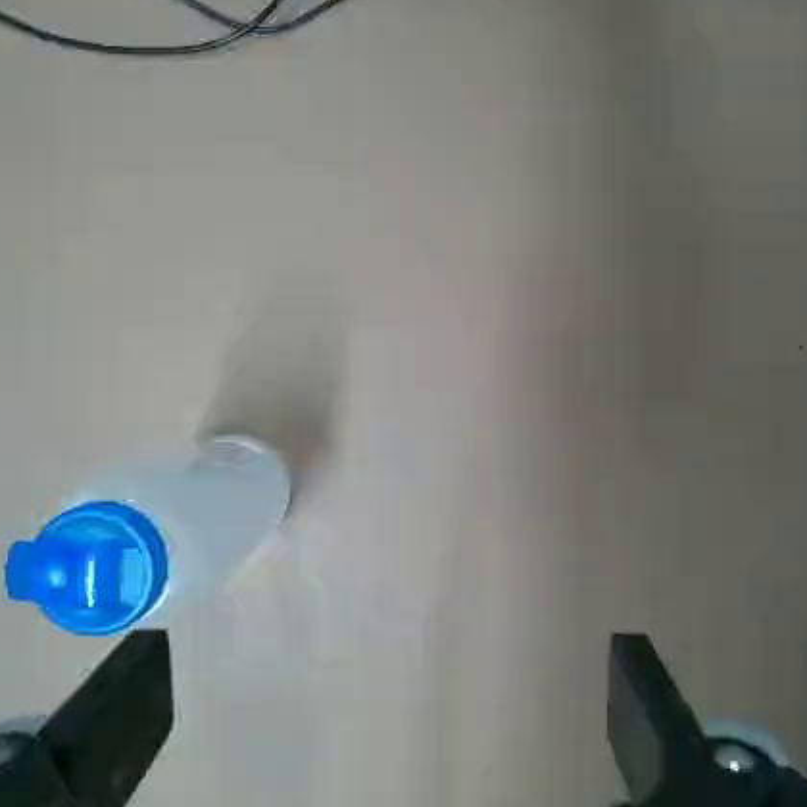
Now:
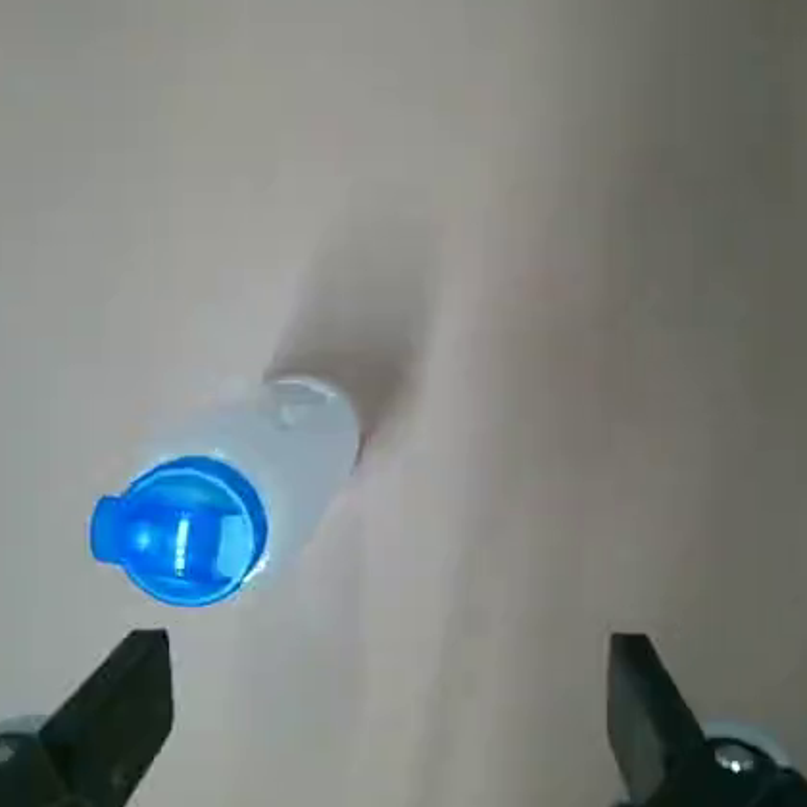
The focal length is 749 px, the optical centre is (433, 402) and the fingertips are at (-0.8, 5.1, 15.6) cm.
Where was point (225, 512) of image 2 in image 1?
[125, 547]
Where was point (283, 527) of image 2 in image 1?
[188, 560]
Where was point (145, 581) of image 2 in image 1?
[59, 615]
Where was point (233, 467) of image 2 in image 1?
[135, 509]
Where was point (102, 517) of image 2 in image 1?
[16, 559]
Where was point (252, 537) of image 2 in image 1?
[151, 567]
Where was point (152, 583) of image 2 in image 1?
[66, 616]
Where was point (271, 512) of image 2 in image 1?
[174, 545]
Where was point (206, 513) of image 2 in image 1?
[108, 549]
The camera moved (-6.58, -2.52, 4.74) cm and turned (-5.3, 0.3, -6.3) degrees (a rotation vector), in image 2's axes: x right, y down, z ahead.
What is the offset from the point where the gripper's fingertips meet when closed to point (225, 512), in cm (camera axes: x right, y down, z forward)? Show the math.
Same point in image 1: (125, 547)
Lens distortion: small
Without the rotation = (125, 547) rotated by (5.3, -0.3, 6.3) degrees = (114, 442)
Parallax in x = 114 - 225 = -111 px
Pixels from centre = 114 - 433 = -319 px
Depth = (focal length * move right - pixels from centre * move ahead) / parallax = (749 * (-6.58) - (-319) * 4.74) / (-111) = (-4928.42 - (-1512.06)) / (-111) = -3416.36 / (-111) = 30.8 cm
Right of the camera = (x - centre x) * depth / focal length = (225 - 433) * 30.8 / 749 = -8.6 cm
Down from the camera = (y - centre y) * depth / focal length = (512 - 402) * 30.8 / 749 = 4.5 cm
From the fingertips = (right, down, depth) - fingertips = (-8.6, 4.5, 30.8) - (-0.8, 5.1, 15.6) = (-7.8, -0.6, 15.2) cm
Between the fingers? no
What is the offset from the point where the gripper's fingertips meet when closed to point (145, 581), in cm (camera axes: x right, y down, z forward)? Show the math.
Same point in image 1: (59, 615)
Lens distortion: small
Without the rotation = (59, 615) rotated by (5.3, -0.3, 6.3) degrees = (44, 501)
Parallax in x = 44 - 145 = -101 px
Pixels from centre = 44 - 433 = -389 px
Depth = (focal length * move right - pixels from centre * move ahead) / parallax = (749 * (-6.58) - (-389) * 4.74) / (-101) = (-4928.42 - (-1843.86)) / (-101) = -3084.56 / (-101) = 30.5 cm
Right of the camera ~ -11.9 cm
Down from the camera ~ 7.4 cm
From the fingertips = (right, down, depth) - fingertips = (-11.9, 7.4, 30.5) - (-0.8, 5.1, 15.6) = (-11.1, 2.3, 14.9) cm
Between the fingers? no
